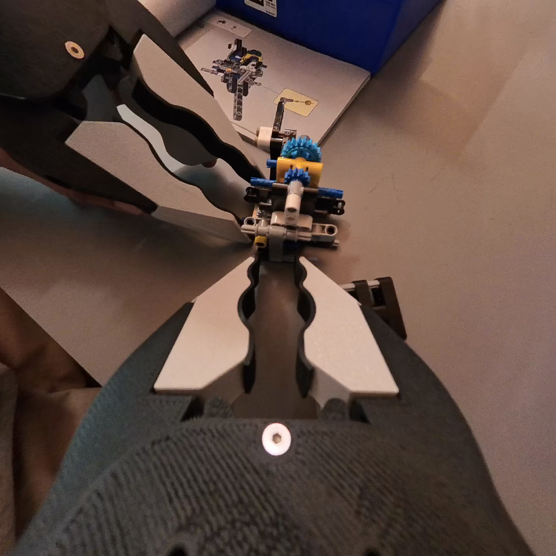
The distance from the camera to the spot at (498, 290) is 0.158 metres.
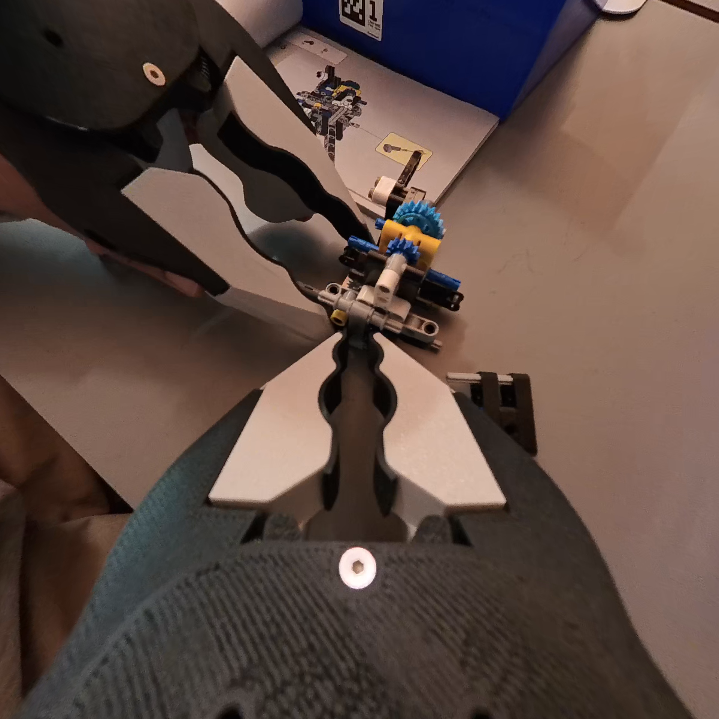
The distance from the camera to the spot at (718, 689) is 0.122 metres.
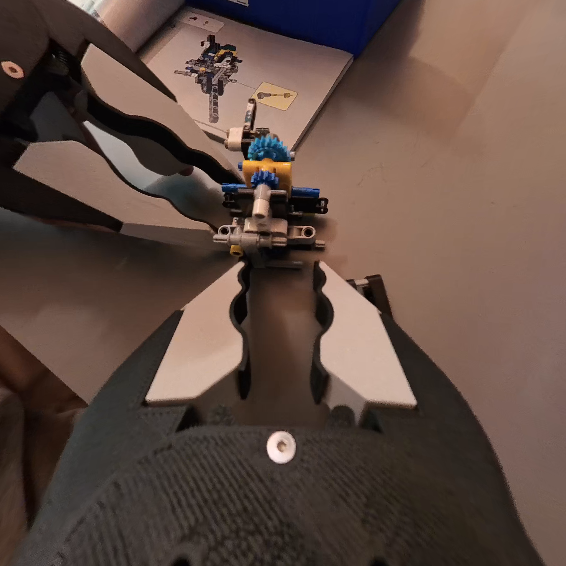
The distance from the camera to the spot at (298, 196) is 0.138 metres.
